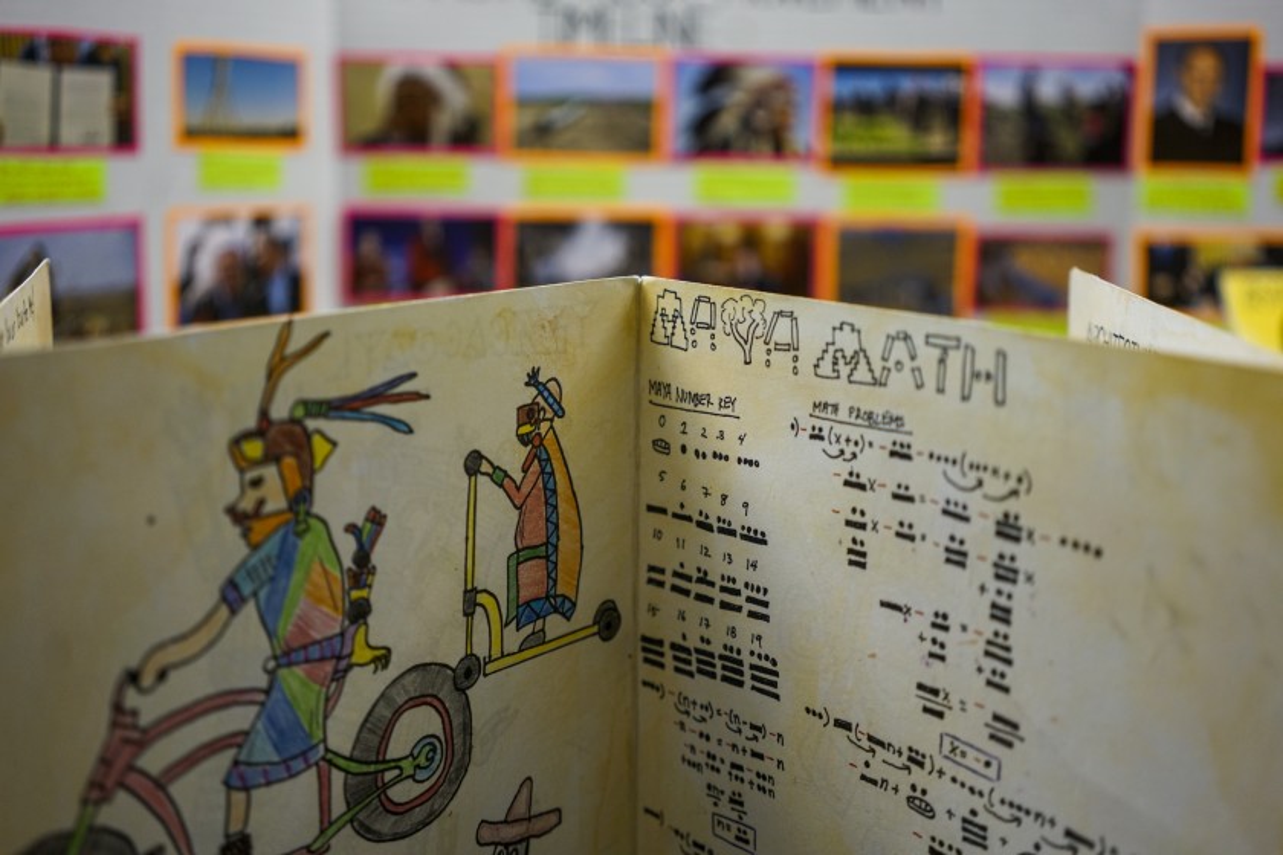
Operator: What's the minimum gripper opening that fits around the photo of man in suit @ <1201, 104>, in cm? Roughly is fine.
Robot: 12 cm
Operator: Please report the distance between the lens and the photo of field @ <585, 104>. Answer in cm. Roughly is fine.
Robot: 208 cm
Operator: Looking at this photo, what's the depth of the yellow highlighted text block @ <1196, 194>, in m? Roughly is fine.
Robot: 2.07 m
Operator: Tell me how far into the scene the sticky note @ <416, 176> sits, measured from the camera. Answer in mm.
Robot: 2090 mm
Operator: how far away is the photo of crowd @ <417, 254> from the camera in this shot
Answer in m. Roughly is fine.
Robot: 2.10 m
